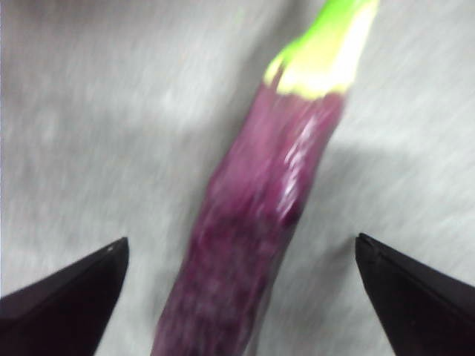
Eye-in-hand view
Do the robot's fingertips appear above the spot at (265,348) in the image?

Yes

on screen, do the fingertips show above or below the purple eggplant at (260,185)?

Below

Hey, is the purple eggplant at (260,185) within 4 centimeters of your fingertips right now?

Yes

